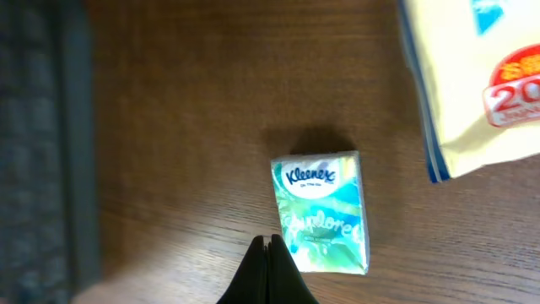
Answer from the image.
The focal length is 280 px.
### Estimate how far from the lens point (241,219) is. Give it in metres.
0.224m.

### Tell me how far it is between point (241,219) and point (514,129). Give it in metres.
0.180m.

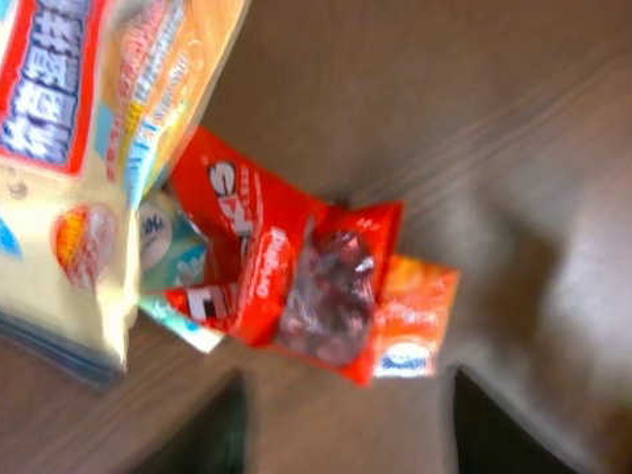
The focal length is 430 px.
### Estimate how far from the lens point (398,99) is. Give it in metres.
0.279m.

### Tell me how far it is between point (9,179) and point (457,350). Give it in metres.
0.279m.

